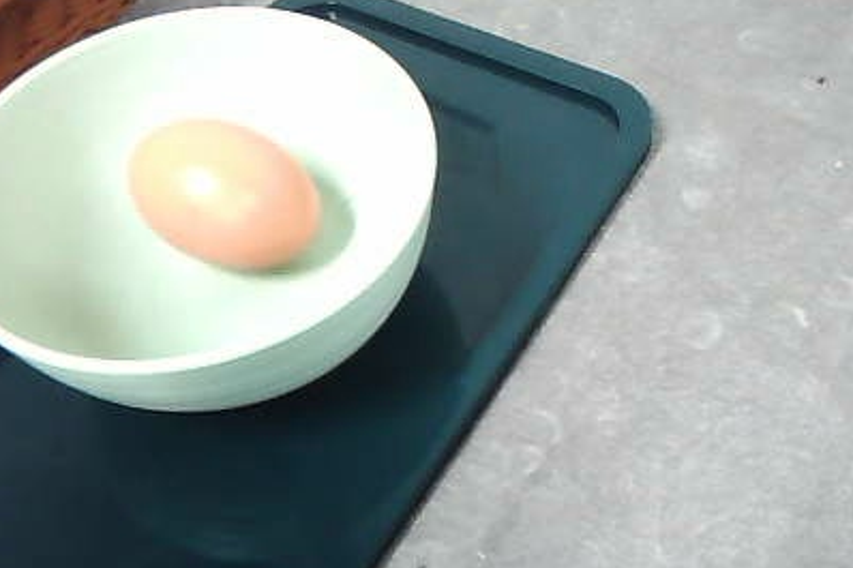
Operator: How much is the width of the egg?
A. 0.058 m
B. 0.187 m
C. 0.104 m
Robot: A
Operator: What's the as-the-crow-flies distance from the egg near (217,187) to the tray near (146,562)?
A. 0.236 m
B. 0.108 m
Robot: B
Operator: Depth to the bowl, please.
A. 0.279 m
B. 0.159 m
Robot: A
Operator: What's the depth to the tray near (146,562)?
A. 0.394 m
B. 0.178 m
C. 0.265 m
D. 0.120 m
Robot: C
